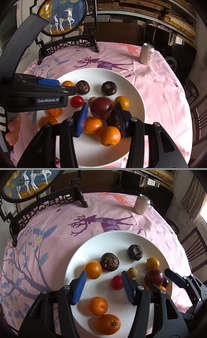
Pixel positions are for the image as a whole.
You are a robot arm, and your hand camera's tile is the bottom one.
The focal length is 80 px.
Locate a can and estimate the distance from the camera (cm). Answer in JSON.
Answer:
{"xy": [142, 204], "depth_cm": 26.9}

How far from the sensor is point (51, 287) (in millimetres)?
143

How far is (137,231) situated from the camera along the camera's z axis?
0.239m

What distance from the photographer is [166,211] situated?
0.926 metres

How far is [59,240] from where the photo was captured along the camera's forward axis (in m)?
0.202

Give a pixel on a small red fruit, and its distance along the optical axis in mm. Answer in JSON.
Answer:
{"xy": [116, 282], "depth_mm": 139}

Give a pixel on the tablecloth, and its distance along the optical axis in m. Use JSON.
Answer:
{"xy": [64, 221], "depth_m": 0.242}

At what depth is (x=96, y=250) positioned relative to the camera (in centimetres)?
18.3

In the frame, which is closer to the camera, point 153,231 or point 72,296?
point 72,296

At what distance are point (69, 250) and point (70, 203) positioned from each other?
0.911 feet

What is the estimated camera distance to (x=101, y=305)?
0.113 metres

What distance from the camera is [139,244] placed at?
0.201 m

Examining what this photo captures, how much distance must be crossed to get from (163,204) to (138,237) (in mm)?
1350

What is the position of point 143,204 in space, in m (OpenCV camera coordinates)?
(0.174, -0.203, 0.266)

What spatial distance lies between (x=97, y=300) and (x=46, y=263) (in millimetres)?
157

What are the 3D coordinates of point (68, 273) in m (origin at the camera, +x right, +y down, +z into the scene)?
(-0.066, 0.040, 0.134)

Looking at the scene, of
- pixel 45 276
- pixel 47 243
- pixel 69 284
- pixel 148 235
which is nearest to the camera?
pixel 69 284

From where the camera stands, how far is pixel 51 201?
239 millimetres

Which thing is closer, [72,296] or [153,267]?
[72,296]

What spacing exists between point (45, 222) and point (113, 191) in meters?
0.910
